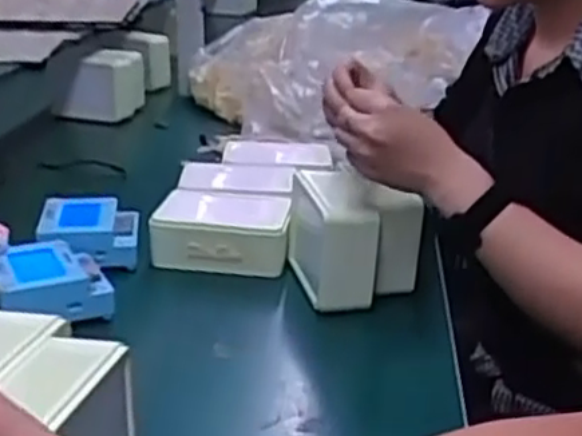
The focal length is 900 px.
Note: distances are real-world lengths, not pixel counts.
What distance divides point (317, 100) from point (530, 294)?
68.7 cm

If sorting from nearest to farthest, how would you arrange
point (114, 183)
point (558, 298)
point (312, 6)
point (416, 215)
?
point (558, 298), point (416, 215), point (114, 183), point (312, 6)

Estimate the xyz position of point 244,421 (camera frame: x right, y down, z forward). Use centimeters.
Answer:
(-3.6, 15.6, 68.6)

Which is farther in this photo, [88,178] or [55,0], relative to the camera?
[55,0]

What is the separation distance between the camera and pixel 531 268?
73.4cm

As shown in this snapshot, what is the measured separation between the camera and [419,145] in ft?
2.427

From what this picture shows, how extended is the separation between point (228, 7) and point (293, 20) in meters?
1.138

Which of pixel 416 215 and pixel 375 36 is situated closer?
pixel 416 215

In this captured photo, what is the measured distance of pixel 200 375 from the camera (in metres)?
0.747

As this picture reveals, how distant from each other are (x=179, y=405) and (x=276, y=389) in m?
0.078

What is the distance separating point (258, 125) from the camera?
1.407 meters

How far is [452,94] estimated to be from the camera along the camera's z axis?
1.028 meters

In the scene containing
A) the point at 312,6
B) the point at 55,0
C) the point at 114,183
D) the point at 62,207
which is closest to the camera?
the point at 62,207

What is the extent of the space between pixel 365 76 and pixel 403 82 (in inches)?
17.29

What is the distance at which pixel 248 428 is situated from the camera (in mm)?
677

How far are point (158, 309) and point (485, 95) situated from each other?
0.432 m

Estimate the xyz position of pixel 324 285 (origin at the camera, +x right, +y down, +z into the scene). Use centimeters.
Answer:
(3.1, 6.3, 83.4)

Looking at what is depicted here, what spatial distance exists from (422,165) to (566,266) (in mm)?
146

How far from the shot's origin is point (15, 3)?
2.600 metres

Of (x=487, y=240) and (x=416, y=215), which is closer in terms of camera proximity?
(x=487, y=240)

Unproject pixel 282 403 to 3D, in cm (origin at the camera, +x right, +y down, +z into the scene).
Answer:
(-0.6, 14.7, 70.8)

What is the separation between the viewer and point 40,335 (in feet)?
1.900

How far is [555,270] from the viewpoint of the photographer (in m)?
0.729
